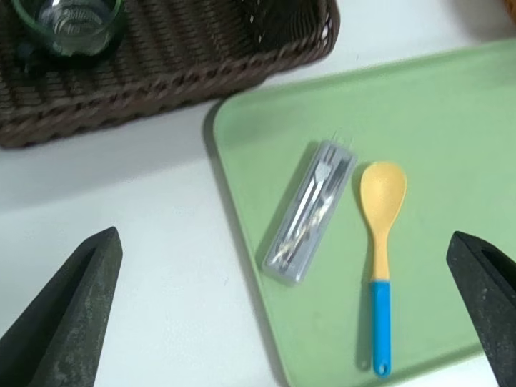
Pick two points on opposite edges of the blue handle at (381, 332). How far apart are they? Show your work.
Real size ≈ 7.6 cm
Endpoints: (381, 280), (382, 377)
Apparent size = sqrt((382 - 381)^2 + (377 - 280)^2) = 97 px
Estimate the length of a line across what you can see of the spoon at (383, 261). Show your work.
Real size ≈ 17.9 cm
Endpoints: (383, 162), (383, 377)
Apparent size = 377 - 162 = 215 px
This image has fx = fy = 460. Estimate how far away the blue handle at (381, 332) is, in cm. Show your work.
Distance = focal length * real size / apparent size = 460 * 7.6 / 97 = 36.0 cm
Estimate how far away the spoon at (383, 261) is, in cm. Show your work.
Distance = focal length * real size / apparent size = 460 * 17.9 / 215 = 38.3 cm
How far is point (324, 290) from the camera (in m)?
0.382
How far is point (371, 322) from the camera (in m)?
0.382
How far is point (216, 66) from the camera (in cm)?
29.9
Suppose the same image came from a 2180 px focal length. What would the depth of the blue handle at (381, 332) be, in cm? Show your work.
Distance = focal length * real size / apparent size = 2180 * 7.6 / 97 = 170.8 cm
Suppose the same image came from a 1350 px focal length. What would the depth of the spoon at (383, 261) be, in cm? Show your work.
Distance = focal length * real size / apparent size = 1350 * 17.9 / 215 = 112.4 cm
